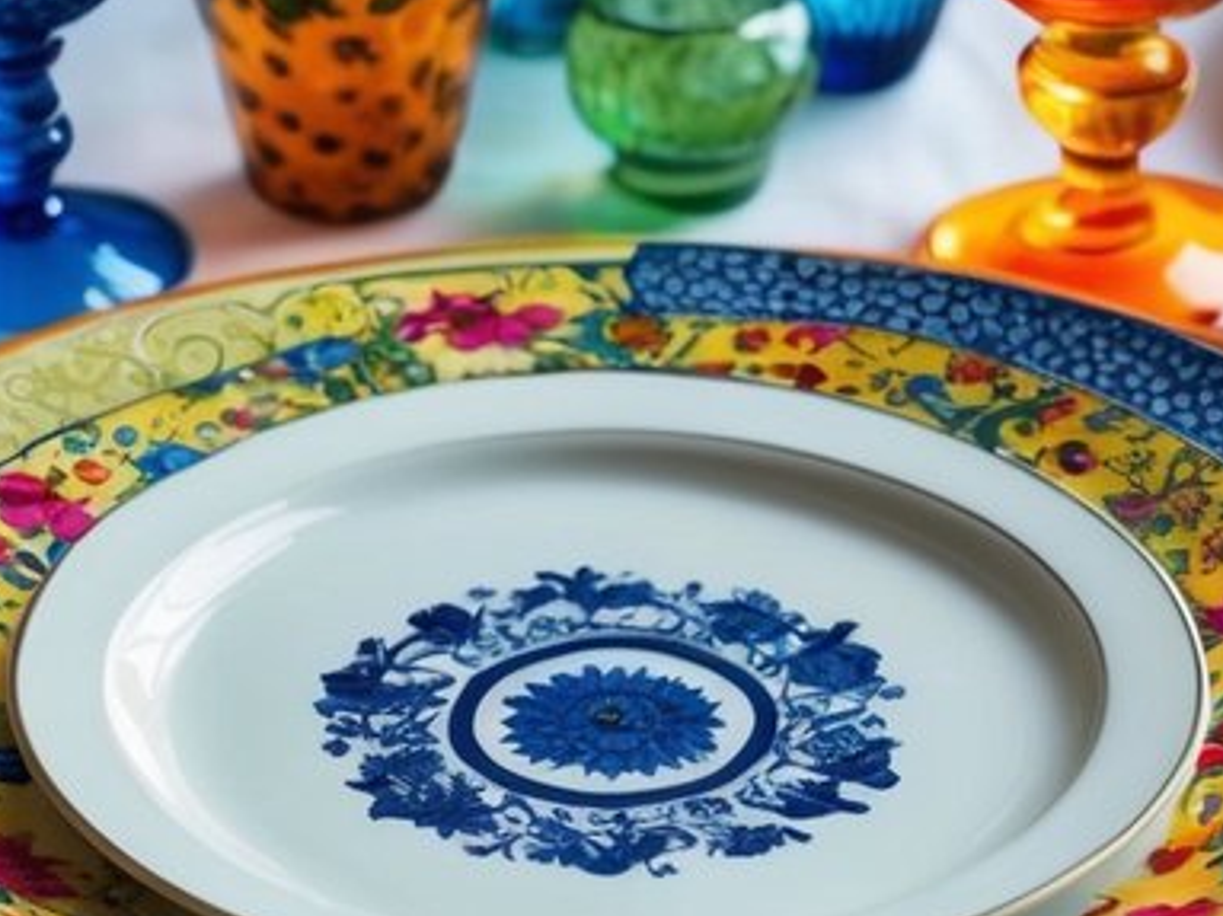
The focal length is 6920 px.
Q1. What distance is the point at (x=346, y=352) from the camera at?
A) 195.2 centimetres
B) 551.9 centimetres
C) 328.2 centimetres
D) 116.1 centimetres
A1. D

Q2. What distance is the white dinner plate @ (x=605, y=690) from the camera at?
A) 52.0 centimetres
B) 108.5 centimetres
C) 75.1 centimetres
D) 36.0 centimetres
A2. B

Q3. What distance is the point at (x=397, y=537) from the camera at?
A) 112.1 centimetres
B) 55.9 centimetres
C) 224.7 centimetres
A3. A

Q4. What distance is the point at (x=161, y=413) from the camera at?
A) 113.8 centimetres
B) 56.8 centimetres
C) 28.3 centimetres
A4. A

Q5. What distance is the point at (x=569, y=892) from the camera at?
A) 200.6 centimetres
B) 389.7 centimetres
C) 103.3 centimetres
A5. C

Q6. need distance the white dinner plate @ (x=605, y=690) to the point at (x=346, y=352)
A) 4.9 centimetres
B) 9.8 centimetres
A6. B

